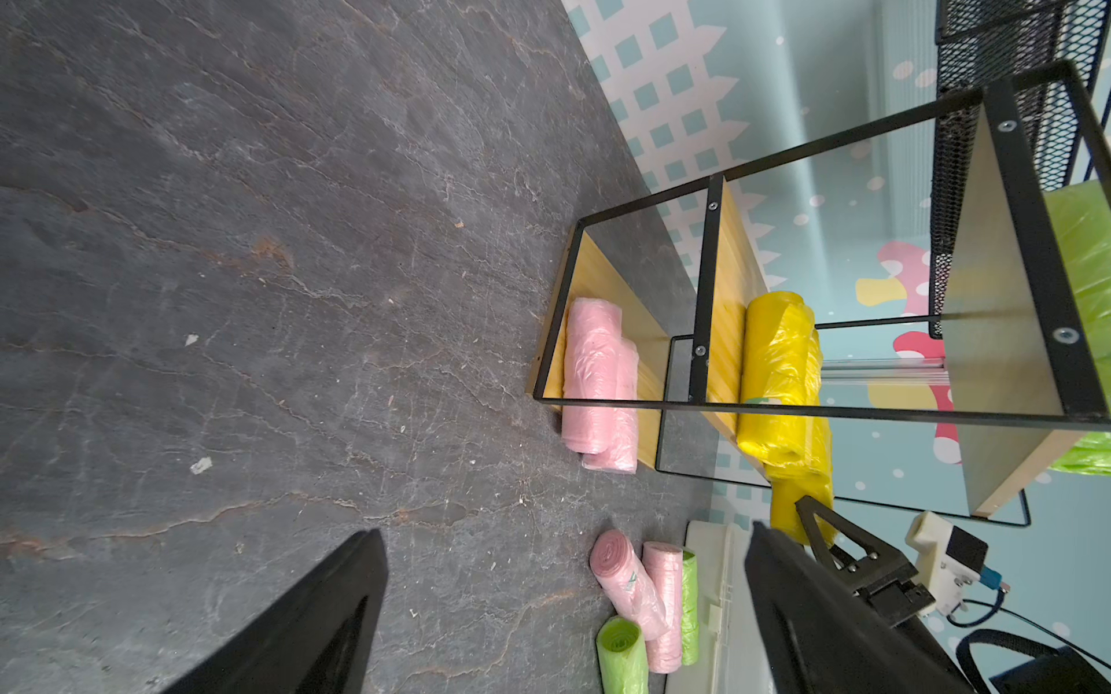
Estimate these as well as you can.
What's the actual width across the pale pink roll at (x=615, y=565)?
5.1 centimeters.

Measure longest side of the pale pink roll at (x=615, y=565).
13.9 centimeters.

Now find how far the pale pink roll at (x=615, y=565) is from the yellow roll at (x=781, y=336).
28.2 centimeters.

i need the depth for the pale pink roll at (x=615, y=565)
42.2 centimeters.

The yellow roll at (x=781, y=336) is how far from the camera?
32.6 centimeters.

